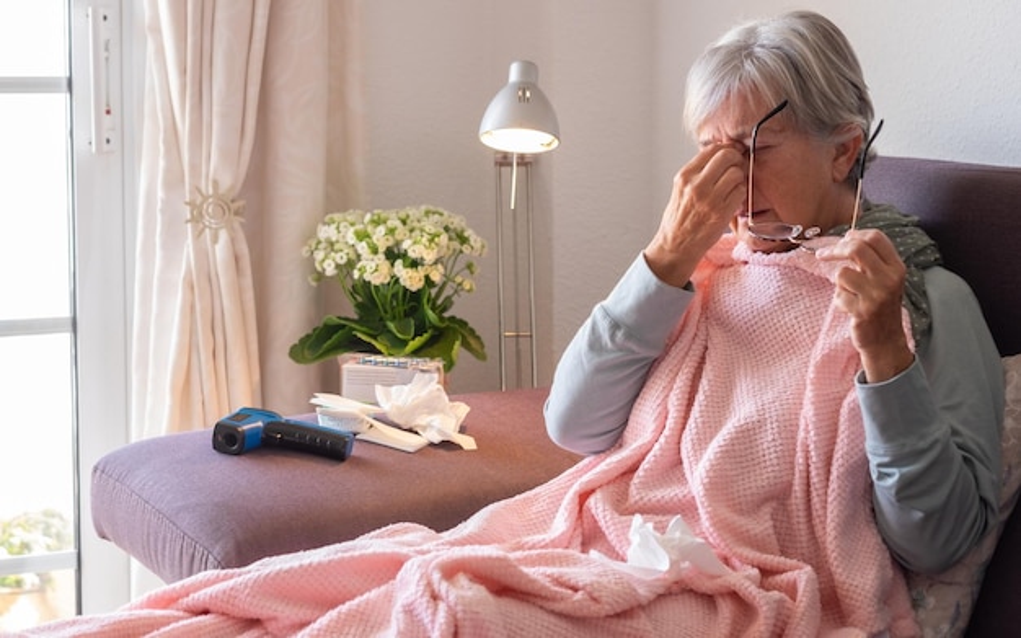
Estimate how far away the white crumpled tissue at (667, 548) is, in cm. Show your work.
Endpoints: (591, 552), (717, 554)
Actual span ≈ 13.6 cm
Apparent span = √((717 - 591)² + (554 - 552)²) = 126 px
Focal length ≈ 1350 px
Depth = focal length · actual span / apparent span = 1350 · 13.6 / 126 = 145.7 cm
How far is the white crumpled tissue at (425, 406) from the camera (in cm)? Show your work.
Endpoints: (375, 392), (476, 443)
Actual span ≈ 19.2 cm
Apparent span = √((476 - 375)² + (443 - 392)²) = 113 px
Depth = focal length · actual span / apparent span = 1350 · 19.2 / 113 = 229.4 cm
